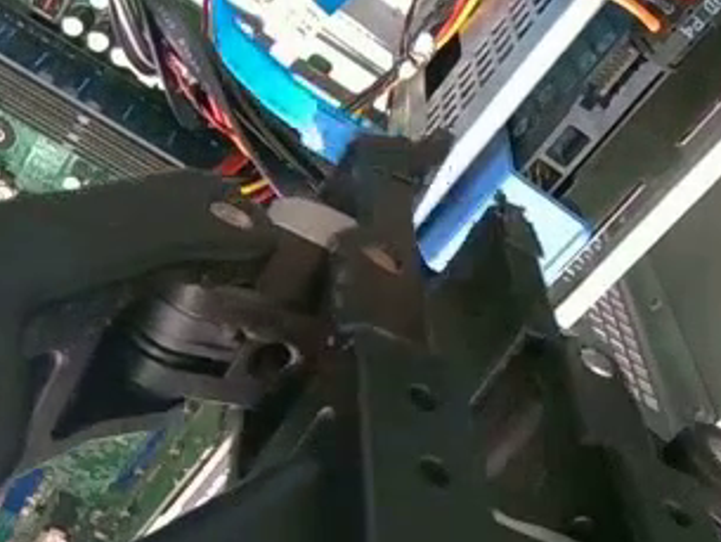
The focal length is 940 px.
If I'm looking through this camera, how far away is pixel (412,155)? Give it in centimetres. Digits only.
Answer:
15.1
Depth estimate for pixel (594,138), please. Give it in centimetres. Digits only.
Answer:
18.0
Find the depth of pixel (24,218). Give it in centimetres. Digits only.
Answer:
9.1
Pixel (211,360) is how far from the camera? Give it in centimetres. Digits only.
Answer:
10.7
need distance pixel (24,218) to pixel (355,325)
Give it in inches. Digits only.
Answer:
1.4
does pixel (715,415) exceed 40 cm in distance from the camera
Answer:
nope
